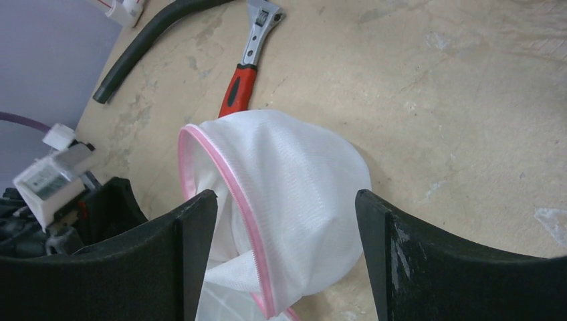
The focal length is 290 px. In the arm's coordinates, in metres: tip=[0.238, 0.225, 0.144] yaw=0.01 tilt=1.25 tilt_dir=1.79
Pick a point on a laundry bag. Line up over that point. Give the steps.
Laundry bag: pixel (284, 172)
Spot straight below the gripper: (321, 205)
Error right in the image ≈ -0.023 m
Error up in the image ≈ 0.023 m
Image right, in the arm's axes = (cos(yaw), sin(yaw)) = (cos(0.01), sin(0.01)) = (1.000, 0.010)
Image up, in the arm's axes = (-sin(yaw), cos(yaw)) = (-0.010, 1.000)
Move = error right · image right + error up · image up = -0.023 · (1.000, 0.010) + 0.023 · (-0.010, 1.000) = (-0.023, 0.023) m
New position = tip + move = (0.238, 0.225) + (-0.023, 0.023) = (0.215, 0.248) m
Length of the move = √((-0.023)² + 0.023²) = 0.033 m
Already lined up (within 0.02 m)? 0.033 ≥ 0.02, so no
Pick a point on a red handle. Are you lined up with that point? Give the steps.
Red handle: pixel (239, 91)
Spot straight below the gripper: (321, 205)
Error right in the image ≈ -0.139 m
Error up in the image ≈ 0.159 m
Image right, in the arm's axes = (cos(yaw), sin(yaw)) = (cos(0.01), sin(0.01)) = (1.000, 0.010)
Image up, in the arm's axes = (-sin(yaw), cos(yaw)) = (-0.010, 1.000)
Move = error right · image right + error up · image up = -0.139 · (1.000, 0.010) + 0.159 · (-0.010, 1.000) = (-0.141, 0.158) m
New position = tip + move = (0.238, 0.225) + (-0.141, 0.158) = (0.097, 0.383) m
Length of the move = √((-0.141)² + 0.158²) = 0.212 m
Lined up (within 0.02 m)? 0.212 ≥ 0.02, so no
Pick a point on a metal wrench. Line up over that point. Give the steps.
Metal wrench: pixel (266, 15)
Spot straight below the gripper: (321, 205)
Error right in the image ≈ -0.100 m
Error up in the image ≈ 0.257 m
Image right, in the arm's axes = (cos(yaw), sin(yaw)) = (cos(0.01), sin(0.01)) = (1.000, 0.010)
Image up, in the arm's axes = (-sin(yaw), cos(yaw)) = (-0.010, 1.000)
Move = error right · image right + error up · image up = -0.100 · (1.000, 0.010) + 0.257 · (-0.010, 1.000) = (-0.103, 0.256) m
New position = tip + move = (0.238, 0.225) + (-0.103, 0.256) = (0.135, 0.481) m
Length of the move = √((-0.103)² + 0.256²) = 0.276 m
Already lined up (within 0.02 m)? 0.276 ≥ 0.02, so no
